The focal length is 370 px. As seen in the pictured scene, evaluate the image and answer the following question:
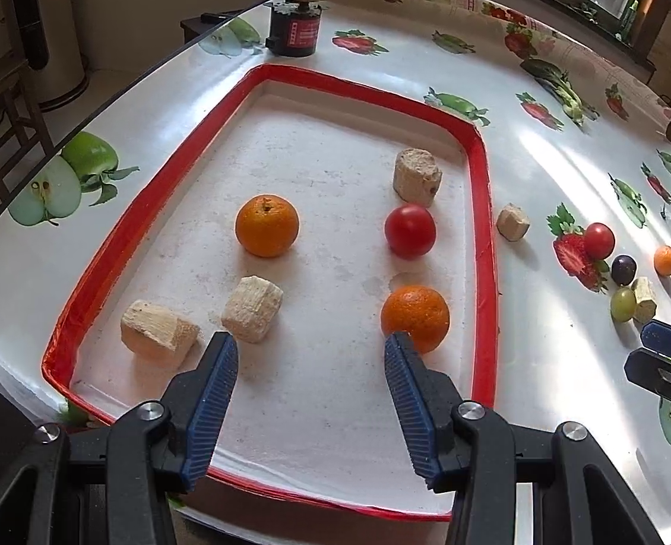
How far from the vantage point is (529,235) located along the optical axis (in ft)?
0.885

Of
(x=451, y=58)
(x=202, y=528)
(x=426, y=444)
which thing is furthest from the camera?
(x=451, y=58)

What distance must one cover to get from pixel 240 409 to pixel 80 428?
0.265 ft

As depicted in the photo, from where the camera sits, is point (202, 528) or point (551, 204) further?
point (551, 204)

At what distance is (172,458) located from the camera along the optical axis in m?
0.066

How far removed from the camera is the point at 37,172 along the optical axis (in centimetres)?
18.4

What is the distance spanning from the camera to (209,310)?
0.604 feet

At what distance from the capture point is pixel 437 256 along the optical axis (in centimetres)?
23.6

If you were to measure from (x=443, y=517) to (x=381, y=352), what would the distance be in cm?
9.3

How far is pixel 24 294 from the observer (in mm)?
157

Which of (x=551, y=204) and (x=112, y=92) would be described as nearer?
(x=551, y=204)

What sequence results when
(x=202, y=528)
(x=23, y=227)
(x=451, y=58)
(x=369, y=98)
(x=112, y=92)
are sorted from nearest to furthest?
(x=202, y=528)
(x=23, y=227)
(x=369, y=98)
(x=451, y=58)
(x=112, y=92)

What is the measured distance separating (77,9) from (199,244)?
2092 millimetres

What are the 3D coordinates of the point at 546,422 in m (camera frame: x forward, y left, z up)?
(0.186, -0.131, -0.094)

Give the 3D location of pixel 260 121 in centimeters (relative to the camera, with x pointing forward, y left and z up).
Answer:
(27.8, 6.1, 12.4)

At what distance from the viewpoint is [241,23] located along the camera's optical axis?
1.145 ft

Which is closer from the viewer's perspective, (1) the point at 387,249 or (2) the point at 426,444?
(2) the point at 426,444

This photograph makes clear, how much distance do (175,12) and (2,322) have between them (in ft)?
5.630

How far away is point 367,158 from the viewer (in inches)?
10.82

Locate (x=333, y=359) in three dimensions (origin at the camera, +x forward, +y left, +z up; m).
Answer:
(0.184, 0.001, -0.045)

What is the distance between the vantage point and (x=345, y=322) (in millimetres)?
197

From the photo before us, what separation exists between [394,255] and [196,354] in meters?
0.132

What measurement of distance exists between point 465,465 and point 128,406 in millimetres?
152
